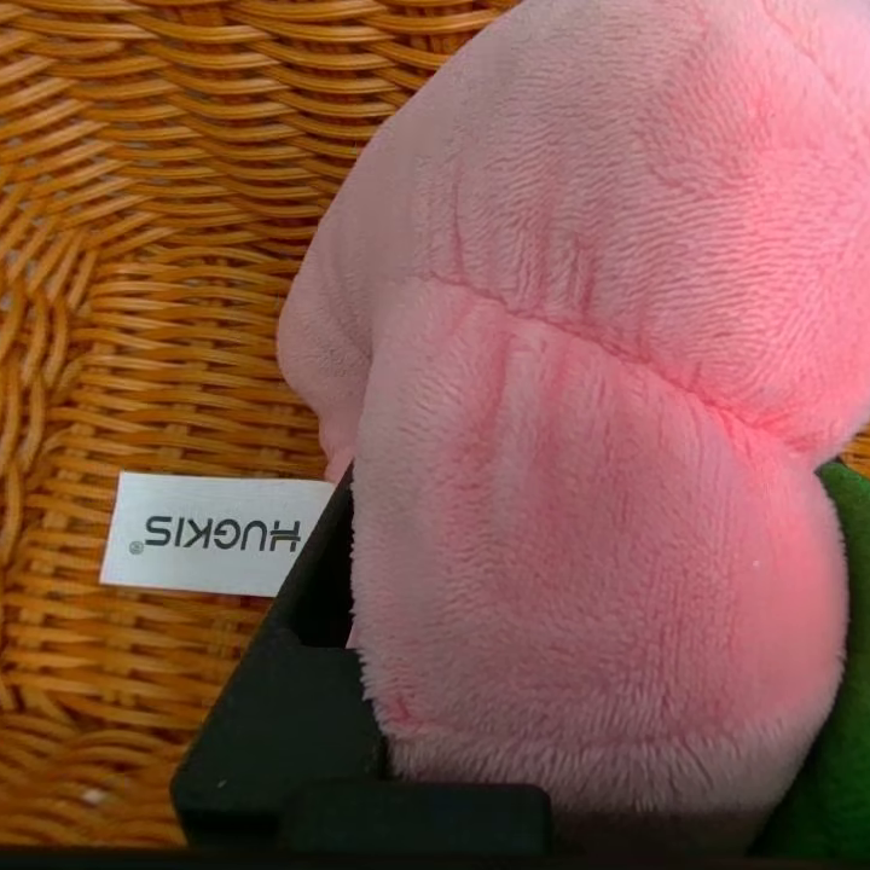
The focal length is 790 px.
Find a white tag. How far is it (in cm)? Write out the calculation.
Pixel: (212, 533)
Endpoints: (211, 594), (219, 478)
Size in the image = √((219 − 211)² + (594 − 478)²) = 116 px
Physical size ≈ 2.8 cm
Depth = focal length × physical size ÷ size in the image = 790 × 2.8 ÷ 116 = 19.1 cm
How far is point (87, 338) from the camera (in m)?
0.200
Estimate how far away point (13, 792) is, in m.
0.156
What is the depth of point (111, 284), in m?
0.204
